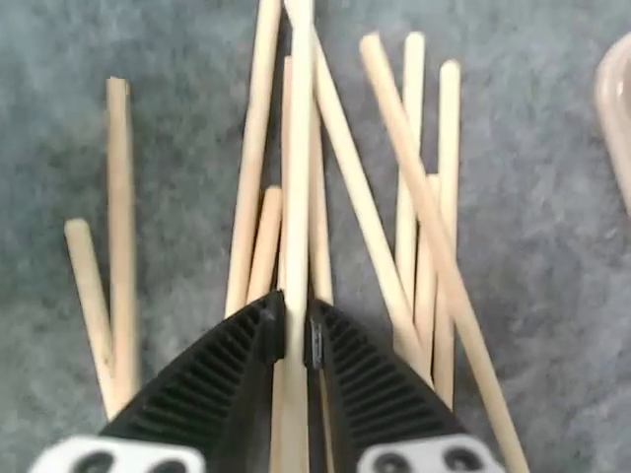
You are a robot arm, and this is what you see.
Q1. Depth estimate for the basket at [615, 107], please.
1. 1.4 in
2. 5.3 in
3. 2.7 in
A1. 2. 5.3 in

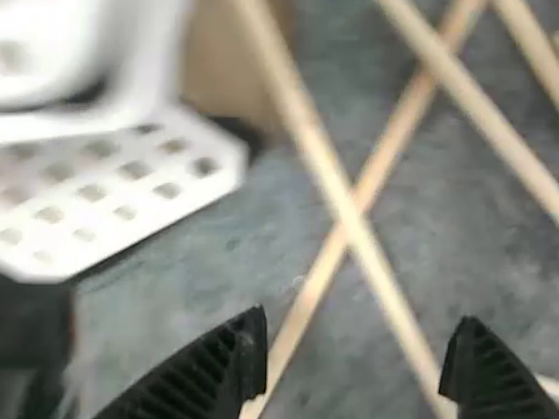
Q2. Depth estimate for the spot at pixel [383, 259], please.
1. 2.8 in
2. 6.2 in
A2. 2. 6.2 in

